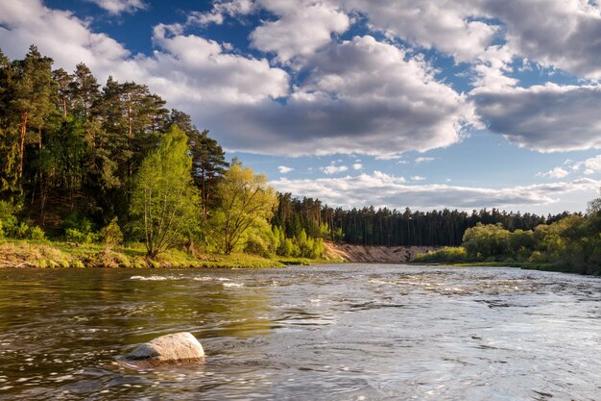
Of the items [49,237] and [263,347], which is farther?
[49,237]

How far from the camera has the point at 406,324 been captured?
14.5 meters

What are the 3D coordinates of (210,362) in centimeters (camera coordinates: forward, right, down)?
(905, -192, 346)

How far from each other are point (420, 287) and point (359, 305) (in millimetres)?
13619

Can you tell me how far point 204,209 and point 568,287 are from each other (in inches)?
2244

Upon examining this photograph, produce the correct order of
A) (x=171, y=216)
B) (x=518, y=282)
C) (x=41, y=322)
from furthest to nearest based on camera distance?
(x=171, y=216)
(x=518, y=282)
(x=41, y=322)

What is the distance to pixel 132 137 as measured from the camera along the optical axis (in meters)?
69.4

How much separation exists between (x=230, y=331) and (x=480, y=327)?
8.27 metres

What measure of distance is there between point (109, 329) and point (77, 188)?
211 feet

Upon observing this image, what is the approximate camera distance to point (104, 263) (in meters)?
45.3

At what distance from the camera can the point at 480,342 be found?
38.2ft

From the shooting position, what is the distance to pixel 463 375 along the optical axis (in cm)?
834

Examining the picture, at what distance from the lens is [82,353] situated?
9.49 meters

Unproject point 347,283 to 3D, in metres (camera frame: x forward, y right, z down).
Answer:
(35.44, 3.90, 6.92)

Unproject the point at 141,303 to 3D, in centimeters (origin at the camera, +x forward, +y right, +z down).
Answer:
(1848, -695, 449)

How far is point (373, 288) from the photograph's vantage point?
29.7 m

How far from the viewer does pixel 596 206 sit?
6406cm

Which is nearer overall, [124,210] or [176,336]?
[176,336]

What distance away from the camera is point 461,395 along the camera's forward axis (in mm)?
7082

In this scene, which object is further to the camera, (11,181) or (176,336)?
(11,181)

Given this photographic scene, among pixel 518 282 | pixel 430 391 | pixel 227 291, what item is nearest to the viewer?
pixel 430 391

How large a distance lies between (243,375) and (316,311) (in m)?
9.95

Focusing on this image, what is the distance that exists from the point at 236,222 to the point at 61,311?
54.2 m
